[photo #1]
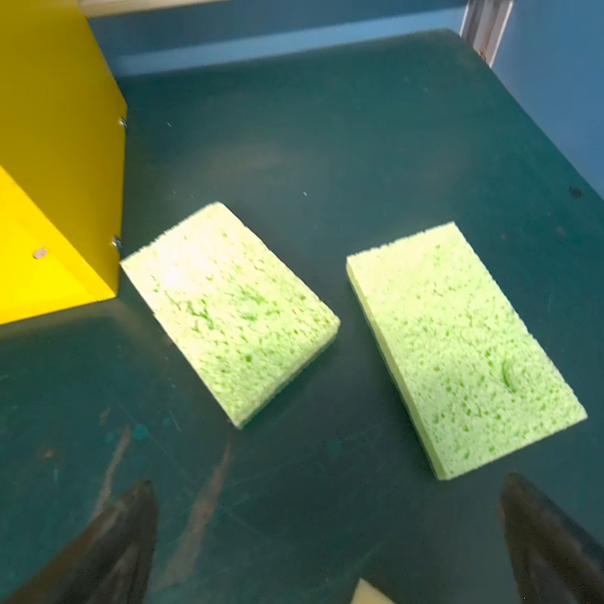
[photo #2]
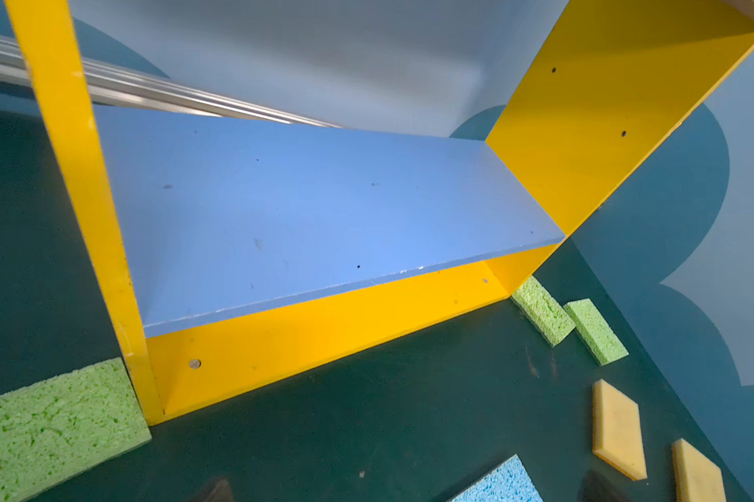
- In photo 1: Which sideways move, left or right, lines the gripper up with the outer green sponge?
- right
